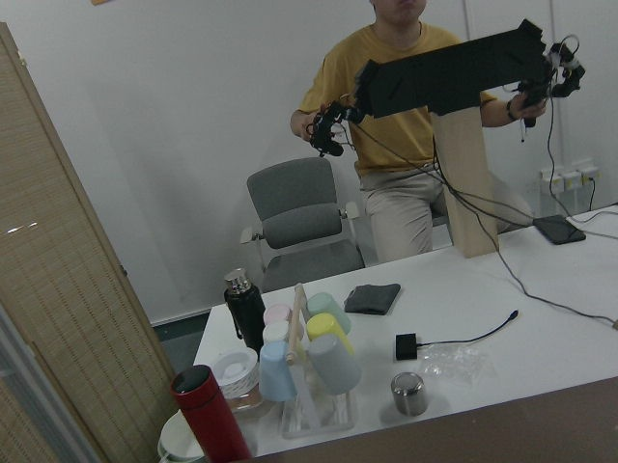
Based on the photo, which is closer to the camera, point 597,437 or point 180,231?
point 597,437

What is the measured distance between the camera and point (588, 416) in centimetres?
55.6

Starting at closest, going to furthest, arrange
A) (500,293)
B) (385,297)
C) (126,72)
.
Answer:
(500,293) → (385,297) → (126,72)

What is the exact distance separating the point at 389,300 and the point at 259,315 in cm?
33.1

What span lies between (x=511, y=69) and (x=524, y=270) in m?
0.47

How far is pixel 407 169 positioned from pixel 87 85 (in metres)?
1.70

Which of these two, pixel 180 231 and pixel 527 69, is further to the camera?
pixel 180 231

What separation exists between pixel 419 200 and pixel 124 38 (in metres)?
1.66

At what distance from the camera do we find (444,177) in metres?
1.14

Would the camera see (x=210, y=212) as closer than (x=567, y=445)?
No

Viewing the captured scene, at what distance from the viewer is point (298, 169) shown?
2355mm

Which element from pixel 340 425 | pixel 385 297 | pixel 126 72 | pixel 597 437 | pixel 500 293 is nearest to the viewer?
pixel 597 437

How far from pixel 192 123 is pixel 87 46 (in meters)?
0.61

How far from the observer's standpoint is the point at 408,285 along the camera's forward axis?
3.833 feet

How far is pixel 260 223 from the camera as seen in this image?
2575 millimetres

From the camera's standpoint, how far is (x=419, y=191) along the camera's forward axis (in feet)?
5.21

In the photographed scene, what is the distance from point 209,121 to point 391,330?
171.9 cm

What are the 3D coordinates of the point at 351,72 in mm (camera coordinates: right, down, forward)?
(134, -522, 1451)

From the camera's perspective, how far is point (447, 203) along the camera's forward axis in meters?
1.23

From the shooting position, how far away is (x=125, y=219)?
2.54 meters

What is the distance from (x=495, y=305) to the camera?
0.99 m

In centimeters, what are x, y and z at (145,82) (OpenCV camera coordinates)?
(-83.0, -76.9, 227.1)

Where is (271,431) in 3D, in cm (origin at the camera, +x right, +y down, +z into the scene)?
(-7.0, 36.7, 83.4)
